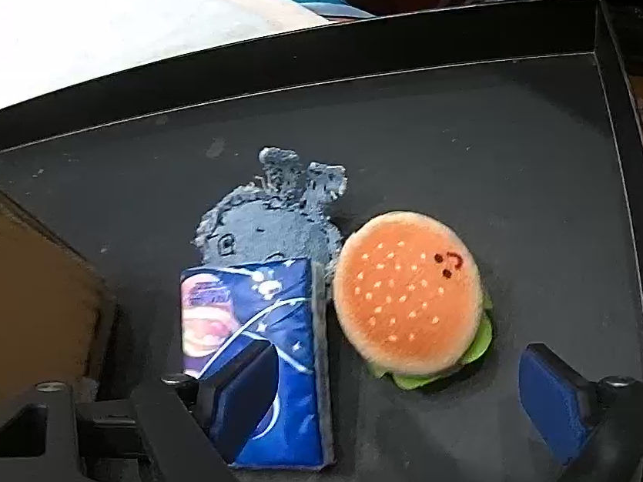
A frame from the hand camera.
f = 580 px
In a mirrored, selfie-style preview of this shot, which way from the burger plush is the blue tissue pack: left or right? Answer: right
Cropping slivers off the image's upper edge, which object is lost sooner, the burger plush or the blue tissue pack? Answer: the burger plush
